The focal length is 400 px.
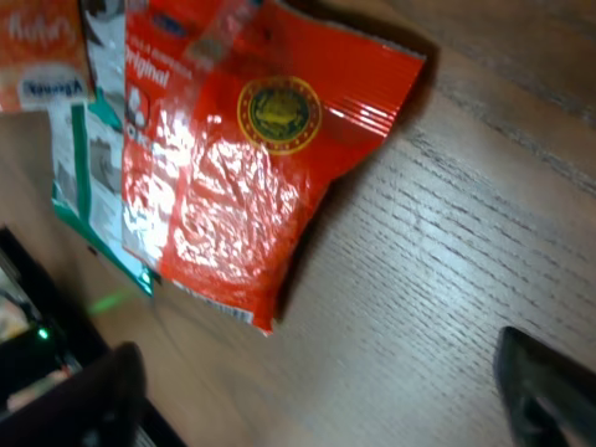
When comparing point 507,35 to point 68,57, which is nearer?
point 507,35

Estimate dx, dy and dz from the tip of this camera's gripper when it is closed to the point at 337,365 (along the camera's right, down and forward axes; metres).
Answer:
(0.018, 0.040, 0.115)

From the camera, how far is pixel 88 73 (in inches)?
9.30

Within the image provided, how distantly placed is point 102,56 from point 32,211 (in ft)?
1.04

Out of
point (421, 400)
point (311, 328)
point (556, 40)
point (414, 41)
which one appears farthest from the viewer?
point (311, 328)

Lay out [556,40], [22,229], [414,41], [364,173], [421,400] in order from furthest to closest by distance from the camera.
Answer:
1. [22,229]
2. [421,400]
3. [364,173]
4. [414,41]
5. [556,40]

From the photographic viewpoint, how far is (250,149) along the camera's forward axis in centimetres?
14.2

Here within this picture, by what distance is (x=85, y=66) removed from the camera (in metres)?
0.23

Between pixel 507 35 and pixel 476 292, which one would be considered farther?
pixel 476 292

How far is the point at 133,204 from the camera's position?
18.3cm

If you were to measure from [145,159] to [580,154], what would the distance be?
5.99 inches

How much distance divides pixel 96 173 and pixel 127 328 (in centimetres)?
17.7

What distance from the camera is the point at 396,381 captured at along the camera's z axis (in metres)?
0.19

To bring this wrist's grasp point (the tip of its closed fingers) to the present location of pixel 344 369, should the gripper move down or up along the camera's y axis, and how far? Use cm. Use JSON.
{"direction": "down", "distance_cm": 4.1}

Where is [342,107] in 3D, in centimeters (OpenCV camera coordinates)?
(1.5, -3.9, 13.3)

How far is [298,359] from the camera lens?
0.23 metres

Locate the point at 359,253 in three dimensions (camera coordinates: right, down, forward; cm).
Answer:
(2.7, 1.3, 17.4)

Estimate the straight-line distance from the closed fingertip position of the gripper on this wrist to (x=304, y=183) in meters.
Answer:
0.07

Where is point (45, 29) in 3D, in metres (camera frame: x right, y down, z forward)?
(-0.133, -0.102, 0.214)

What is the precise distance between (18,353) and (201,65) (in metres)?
0.46

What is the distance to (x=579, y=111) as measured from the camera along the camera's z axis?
0.11 metres

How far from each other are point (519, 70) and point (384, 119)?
0.133ft

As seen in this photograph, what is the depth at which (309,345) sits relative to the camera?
0.718 ft

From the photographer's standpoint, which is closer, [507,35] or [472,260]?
[507,35]

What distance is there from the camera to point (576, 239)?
118 millimetres

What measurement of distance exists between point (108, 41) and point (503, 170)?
0.685ft

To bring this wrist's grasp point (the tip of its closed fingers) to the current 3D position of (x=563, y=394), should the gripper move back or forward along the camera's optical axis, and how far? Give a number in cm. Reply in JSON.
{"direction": "back", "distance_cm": 2.9}
